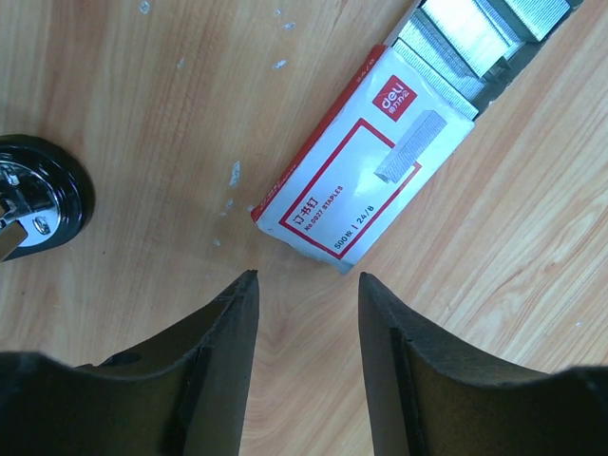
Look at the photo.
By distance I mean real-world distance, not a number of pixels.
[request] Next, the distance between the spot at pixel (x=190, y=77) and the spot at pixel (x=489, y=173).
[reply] 10.8 cm
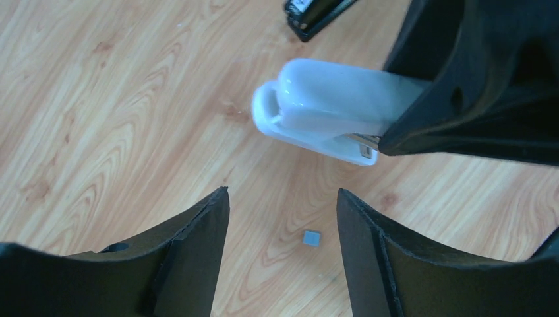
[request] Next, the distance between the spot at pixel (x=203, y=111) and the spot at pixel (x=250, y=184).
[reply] 9.1 cm
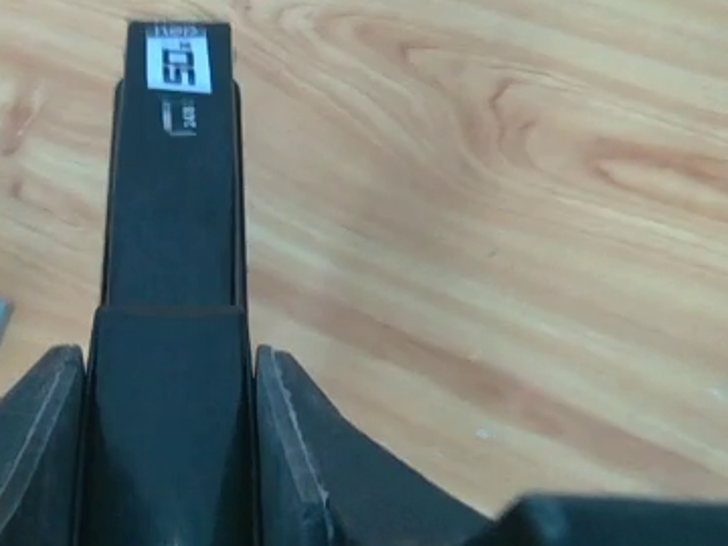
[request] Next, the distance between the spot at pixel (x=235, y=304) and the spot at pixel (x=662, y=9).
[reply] 25.6 cm
